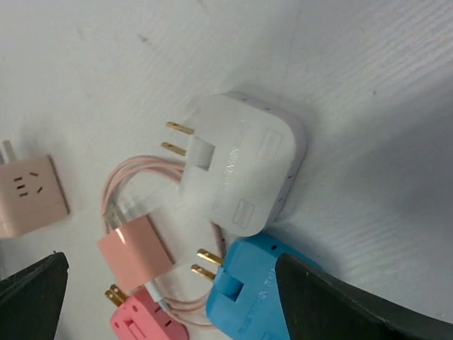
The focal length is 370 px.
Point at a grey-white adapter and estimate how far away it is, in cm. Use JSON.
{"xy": [244, 154], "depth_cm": 17.7}
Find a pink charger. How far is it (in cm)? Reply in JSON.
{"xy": [151, 337], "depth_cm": 27.5}
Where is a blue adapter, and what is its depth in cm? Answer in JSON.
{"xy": [244, 307], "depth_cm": 20.4}
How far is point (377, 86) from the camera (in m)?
0.148
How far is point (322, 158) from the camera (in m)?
0.171
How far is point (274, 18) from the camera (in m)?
0.164
